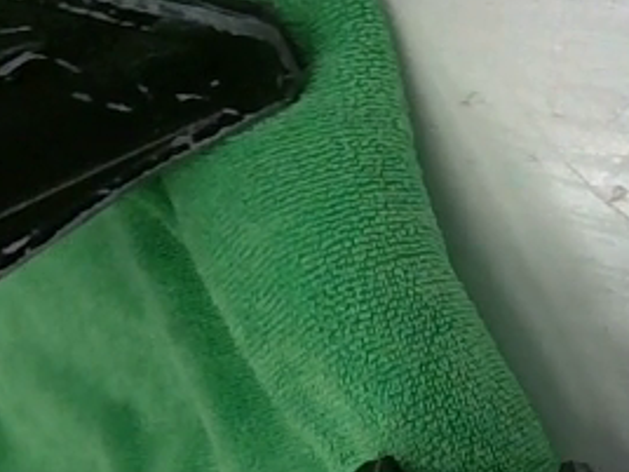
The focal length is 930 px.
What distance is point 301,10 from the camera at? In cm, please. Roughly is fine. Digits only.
16
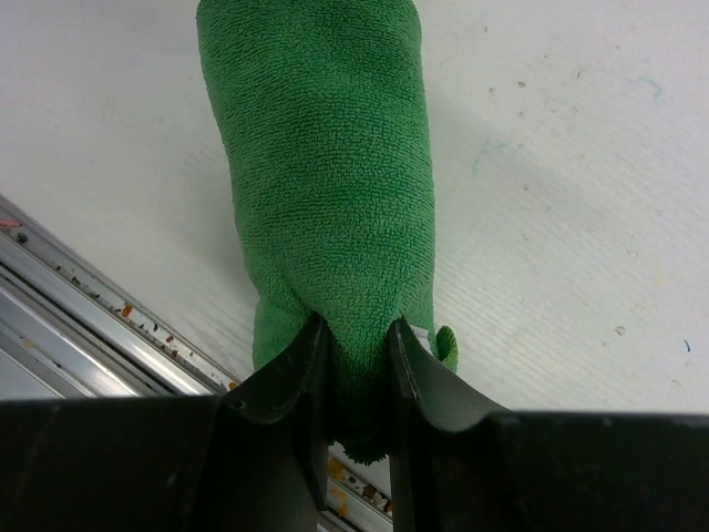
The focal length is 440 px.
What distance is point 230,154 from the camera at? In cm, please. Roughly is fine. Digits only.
14
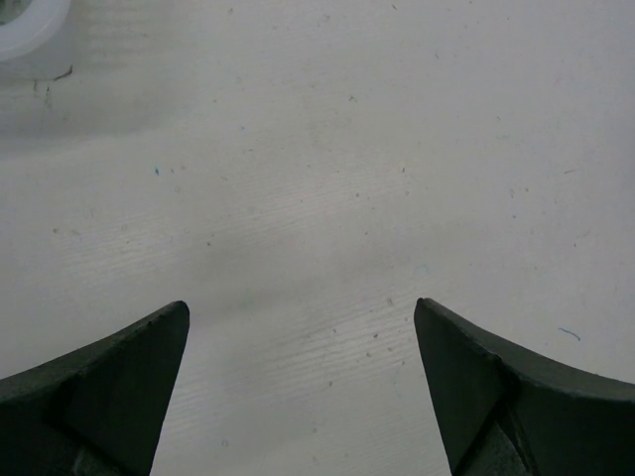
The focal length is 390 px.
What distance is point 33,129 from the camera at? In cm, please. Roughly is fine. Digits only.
26
